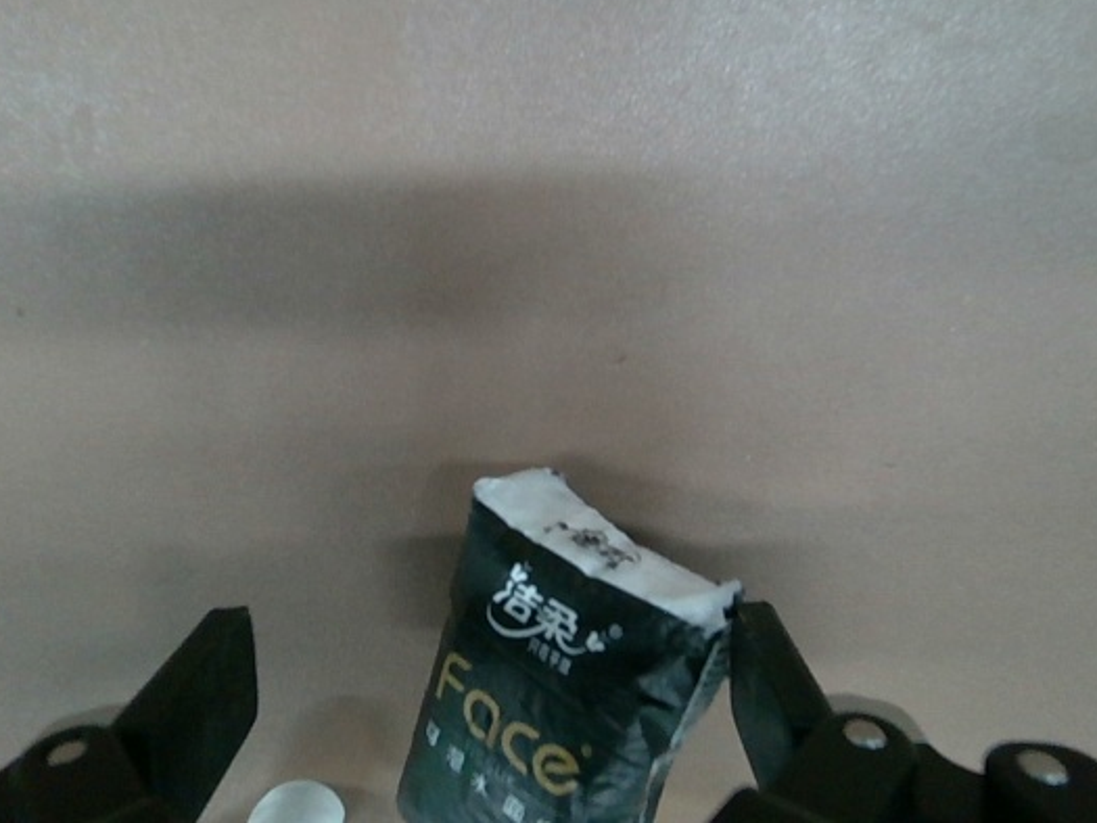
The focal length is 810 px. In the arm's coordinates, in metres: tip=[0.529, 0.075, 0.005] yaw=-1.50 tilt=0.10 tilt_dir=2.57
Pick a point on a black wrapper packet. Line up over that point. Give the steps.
Black wrapper packet: pixel (563, 667)
Where the gripper would land: (493, 619)
Offset right in the image: about 0.015 m
Offset up in the image: about 0.010 m (as if seen from straight overhead; perspective puts the point's pixel below the landing spot)
Image right, in the arm's axes = (cos(yaw), sin(yaw)) = (cos(-1.50), sin(-1.50)) = (0.071, -0.997)
Image up, in the arm's axes = (-sin(yaw), cos(yaw)) = (0.997, 0.071)
Move = offset right * image right + offset up * image up = 0.015 * (0.071, -0.997) + 0.010 * (0.997, 0.071) = (0.011, -0.014) m
New position = tip + move = (0.529, 0.075) + (0.011, -0.014) = (0.540, 0.061) m
Length of the move = sqrt(0.011^2 + (-0.014)^2) = 0.018 m
Lined up to begin with (within 0.02 m)? 0.018 < 0.02, so yes
